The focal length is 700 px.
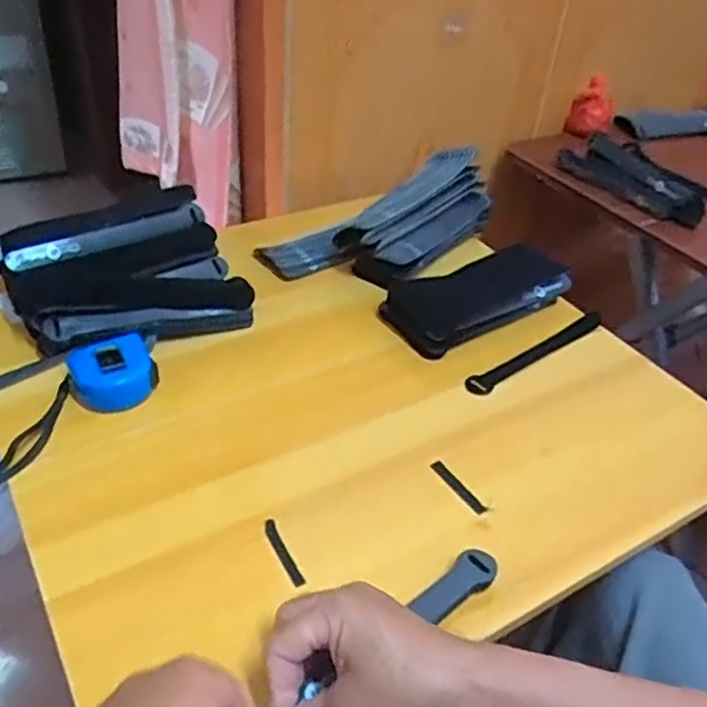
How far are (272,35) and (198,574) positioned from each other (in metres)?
0.683

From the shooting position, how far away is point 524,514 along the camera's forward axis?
0.559 meters

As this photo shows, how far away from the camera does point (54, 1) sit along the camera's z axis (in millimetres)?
1658

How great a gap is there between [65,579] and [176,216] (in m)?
0.390

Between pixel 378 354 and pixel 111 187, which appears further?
pixel 111 187

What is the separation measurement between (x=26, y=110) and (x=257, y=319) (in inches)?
57.78

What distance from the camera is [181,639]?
465 millimetres

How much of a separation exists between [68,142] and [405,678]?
190.8 centimetres

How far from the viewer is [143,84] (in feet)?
3.410

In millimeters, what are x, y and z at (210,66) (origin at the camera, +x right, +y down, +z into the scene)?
(-186, -375, 918)

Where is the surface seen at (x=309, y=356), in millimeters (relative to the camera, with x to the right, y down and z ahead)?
(-45, 3, 705)

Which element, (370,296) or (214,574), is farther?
(370,296)

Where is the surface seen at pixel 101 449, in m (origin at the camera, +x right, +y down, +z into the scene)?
(-0.210, 0.080, 0.587)

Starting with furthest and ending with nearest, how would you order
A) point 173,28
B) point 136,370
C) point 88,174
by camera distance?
1. point 88,174
2. point 173,28
3. point 136,370

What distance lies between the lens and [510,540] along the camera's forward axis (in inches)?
21.17

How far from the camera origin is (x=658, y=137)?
3.694 ft

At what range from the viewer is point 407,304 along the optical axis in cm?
70.1

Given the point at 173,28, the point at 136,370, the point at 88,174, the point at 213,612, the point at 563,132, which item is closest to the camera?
the point at 213,612

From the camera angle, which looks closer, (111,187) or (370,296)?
(370,296)

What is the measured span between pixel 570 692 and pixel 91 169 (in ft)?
6.423

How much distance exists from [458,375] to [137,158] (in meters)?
0.672

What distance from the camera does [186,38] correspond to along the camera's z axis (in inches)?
36.24

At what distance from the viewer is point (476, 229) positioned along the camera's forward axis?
87.5cm
